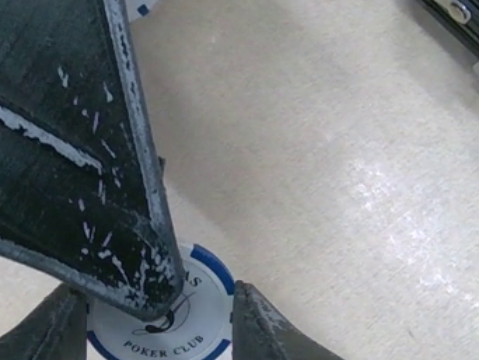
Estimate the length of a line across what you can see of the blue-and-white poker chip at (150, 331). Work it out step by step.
Real size ≈ 3.8 cm
Edge pixels: (106, 358), (233, 284)
Apparent size = √((233 − 106)² + (358 − 284)²) = 147 px
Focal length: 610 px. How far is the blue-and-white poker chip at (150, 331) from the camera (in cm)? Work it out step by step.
Depth = focal length × real size ÷ apparent size = 610 × 3.8 ÷ 147 = 15.8 cm
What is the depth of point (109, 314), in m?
0.15
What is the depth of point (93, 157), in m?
0.12
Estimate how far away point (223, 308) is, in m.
0.15
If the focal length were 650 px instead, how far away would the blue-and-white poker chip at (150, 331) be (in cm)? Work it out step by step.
Depth = focal length × real size ÷ apparent size = 650 × 3.8 ÷ 147 = 16.8 cm
